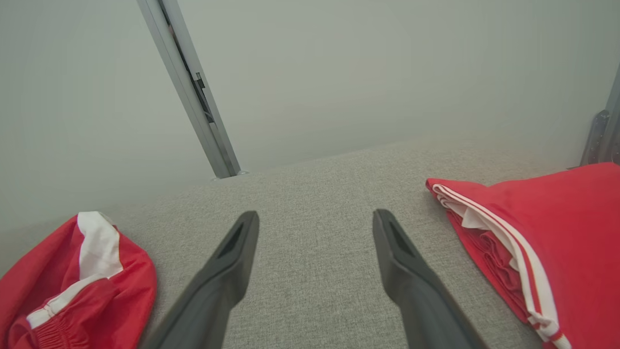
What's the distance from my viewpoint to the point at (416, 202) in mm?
301 millimetres
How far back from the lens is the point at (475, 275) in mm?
209 millimetres
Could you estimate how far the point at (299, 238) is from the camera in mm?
280 millimetres
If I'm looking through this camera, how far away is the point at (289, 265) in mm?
251 millimetres
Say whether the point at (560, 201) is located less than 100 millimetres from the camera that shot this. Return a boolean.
False
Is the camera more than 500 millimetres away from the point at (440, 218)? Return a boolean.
False
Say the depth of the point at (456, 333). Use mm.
58 millimetres
